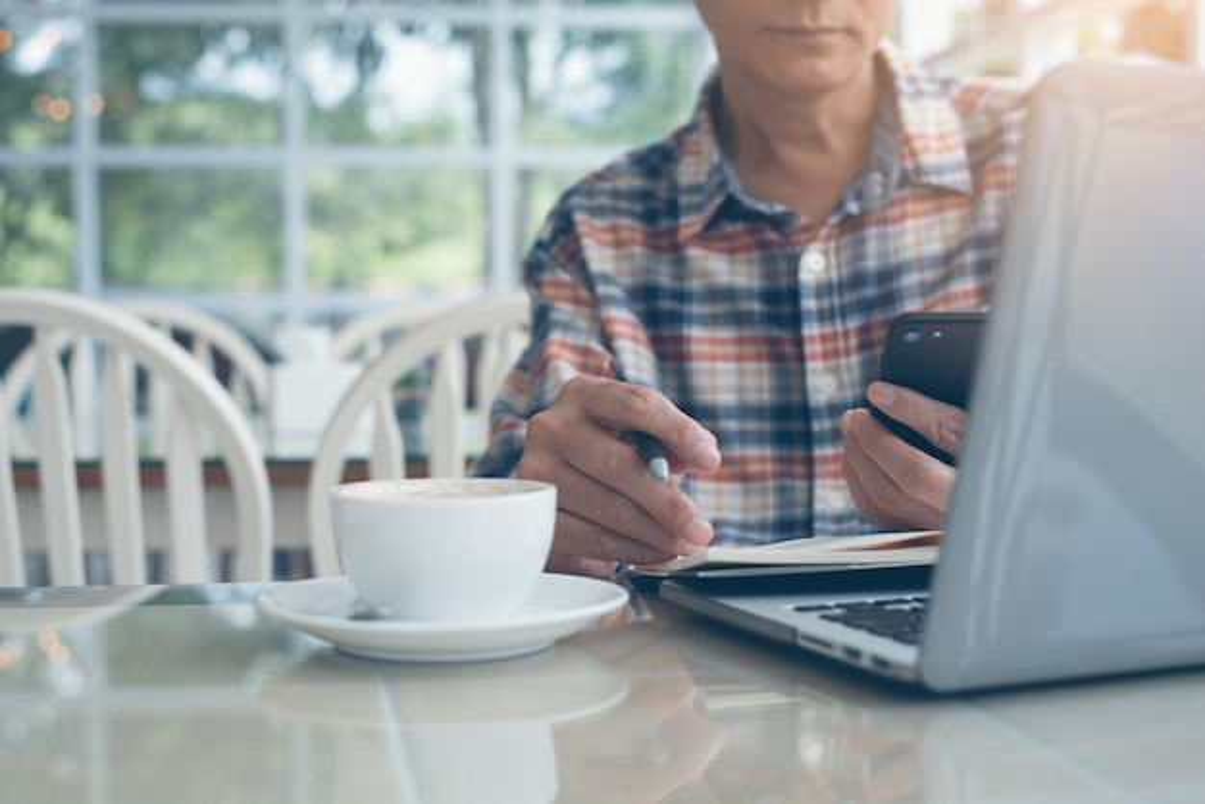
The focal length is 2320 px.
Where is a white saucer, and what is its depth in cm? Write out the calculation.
Position in the image: (445, 635)
Opposite edges: (264, 612), (626, 601)
Apparent span = sqrt((626 - 264)**2 + (612 - 601)**2) = 362 px
Real span ~ 16.0 cm
Distance = focal length * real span / apparent span = 2320 * 16.0 / 362 = 102.5 cm
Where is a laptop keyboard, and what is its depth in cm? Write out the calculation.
Position in the image: (878, 616)
Opposite edges: (795, 608), (922, 620)
Apparent span = sqrt((922 - 795)**2 + (620 - 608)**2) = 128 px
Real span ~ 5.7 cm
Distance = focal length * real span / apparent span = 2320 * 5.7 / 128 = 103.3 cm
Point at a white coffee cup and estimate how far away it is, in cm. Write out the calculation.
Position in the image: (443, 543)
Opposite edges: (335, 543), (551, 545)
Apparent span = sqrt((551 - 335)**2 + (545 - 543)**2) = 216 px
Real span ~ 9.4 cm
Distance = focal length * real span / apparent span = 2320 * 9.4 / 216 = 101.0 cm
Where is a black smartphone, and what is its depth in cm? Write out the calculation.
Position in the image: (932, 362)
Opposite edges: (909, 443), (946, 312)
Apparent span = sqrt((946 - 909)**2 + (443 - 312)**2) = 136 px
Real span ~ 6.8 cm
Distance = focal length * real span / apparent span = 2320 * 6.8 / 136 = 116.0 cm
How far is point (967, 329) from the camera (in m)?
1.151
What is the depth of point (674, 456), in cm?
120.9
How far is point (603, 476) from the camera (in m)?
1.256
